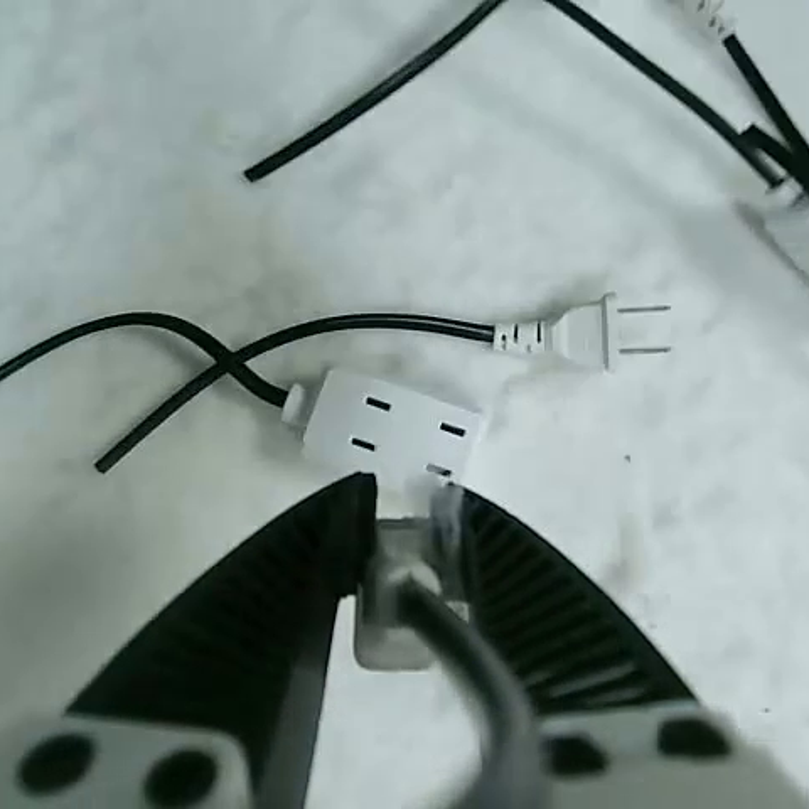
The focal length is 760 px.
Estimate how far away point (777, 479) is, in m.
0.238
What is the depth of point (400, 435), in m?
0.224
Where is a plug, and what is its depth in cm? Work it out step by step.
Pixel: (599, 332)
Endpoints: (577, 308), (593, 368)
Size in the image = √((593 − 577)² + (368 − 308)²) = 62 px
Actual size ≈ 1.9 cm
Depth = focal length × actual size / size in the image = 760 × 1.9 / 62 = 23.3 cm
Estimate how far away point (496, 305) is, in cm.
24.5
